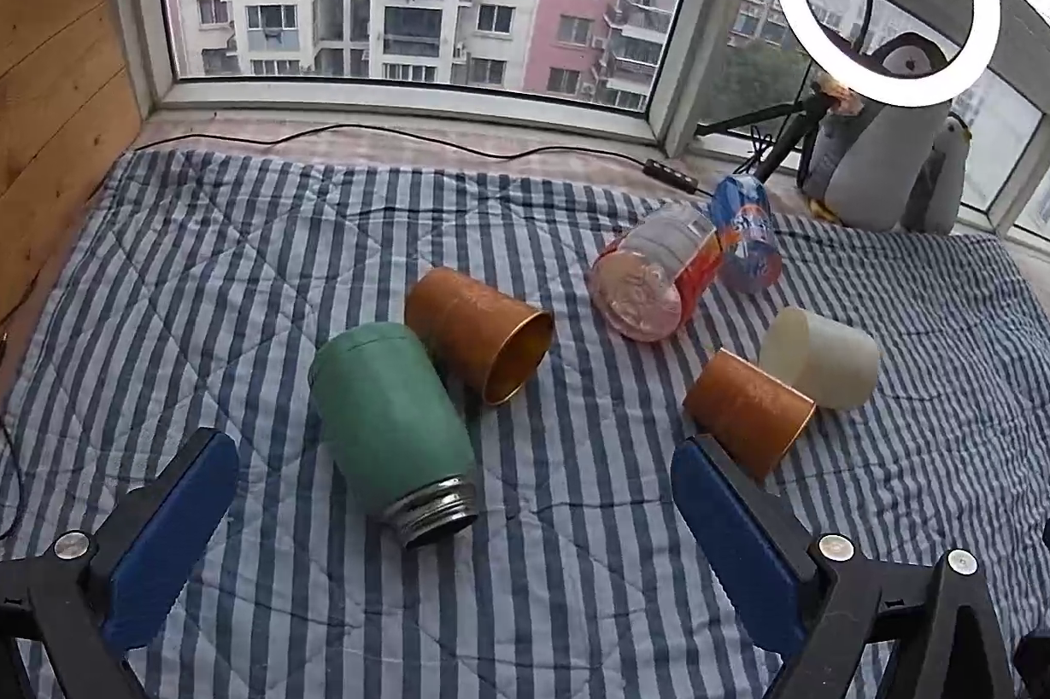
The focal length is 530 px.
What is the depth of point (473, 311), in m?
0.33
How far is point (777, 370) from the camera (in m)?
0.36
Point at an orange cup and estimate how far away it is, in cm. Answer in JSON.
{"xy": [478, 332], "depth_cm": 32.2}
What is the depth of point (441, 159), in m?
0.56
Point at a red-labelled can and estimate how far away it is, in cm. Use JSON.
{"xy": [655, 272], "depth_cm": 35.4}
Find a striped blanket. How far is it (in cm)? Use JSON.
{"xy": [284, 276], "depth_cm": 41.0}
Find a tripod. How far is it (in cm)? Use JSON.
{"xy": [784, 139], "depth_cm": 50.3}
